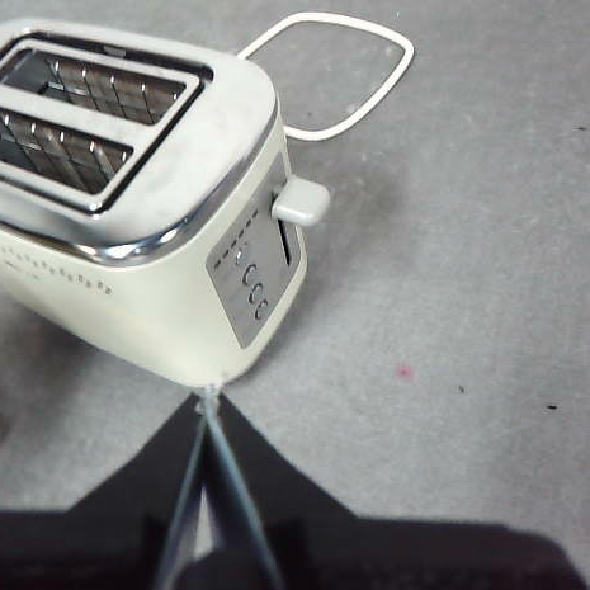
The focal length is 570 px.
How far away along the pointing direction is the toaster at <118, 206> from the gripper fingertips in cm? -> 16.9 cm
How far away along the pointing direction is the button at <300, 201> from the gripper fingertips in cm? -> 20.2 cm
Find the gripper displacement, left-right and up-down in the camera view, that aligns it with the button at <300, 201>. Measure in cm. -> right: 4.7 cm; up: 0.4 cm
How far laterally do the gripper fingers have to travel to be aligned with the toaster at <118, 206> in cm? -> left: 4.9 cm
Along the gripper's own up/down axis, how far is the toaster at <118, 206> from the gripper's pointing line in cm? -> up: 0.9 cm
